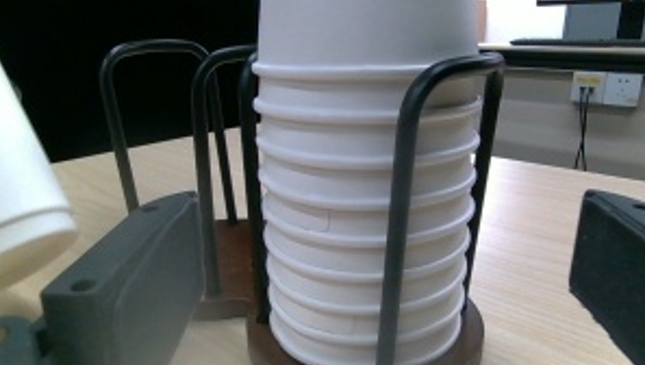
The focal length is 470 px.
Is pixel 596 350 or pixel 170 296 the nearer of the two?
pixel 170 296

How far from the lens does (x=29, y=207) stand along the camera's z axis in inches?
7.97

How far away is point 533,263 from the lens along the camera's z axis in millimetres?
286

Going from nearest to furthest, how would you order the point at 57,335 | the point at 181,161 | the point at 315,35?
the point at 57,335 → the point at 315,35 → the point at 181,161

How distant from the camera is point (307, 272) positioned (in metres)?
0.171

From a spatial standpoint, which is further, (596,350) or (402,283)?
(596,350)

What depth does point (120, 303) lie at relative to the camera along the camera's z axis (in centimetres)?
6.9

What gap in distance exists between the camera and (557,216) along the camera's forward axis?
36.0 centimetres

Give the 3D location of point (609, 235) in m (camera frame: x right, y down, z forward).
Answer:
(0.055, 0.010, 0.087)

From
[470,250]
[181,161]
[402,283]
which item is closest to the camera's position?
[402,283]

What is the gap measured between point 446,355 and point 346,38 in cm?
12.9

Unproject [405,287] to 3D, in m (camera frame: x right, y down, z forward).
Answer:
(0.030, 0.038, 0.168)

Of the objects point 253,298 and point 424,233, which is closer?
point 424,233

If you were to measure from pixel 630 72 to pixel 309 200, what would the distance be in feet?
4.560

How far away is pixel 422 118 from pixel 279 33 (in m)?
0.054

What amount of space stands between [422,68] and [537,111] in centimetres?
145.5

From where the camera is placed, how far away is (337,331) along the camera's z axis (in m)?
0.174

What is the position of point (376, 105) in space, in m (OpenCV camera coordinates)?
(0.017, -0.024, 0.146)

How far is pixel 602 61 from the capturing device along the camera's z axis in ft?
4.110

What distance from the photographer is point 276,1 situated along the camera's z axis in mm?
154

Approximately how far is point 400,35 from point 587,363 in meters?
0.164

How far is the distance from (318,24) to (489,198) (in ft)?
0.995

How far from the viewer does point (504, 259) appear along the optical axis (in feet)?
0.963
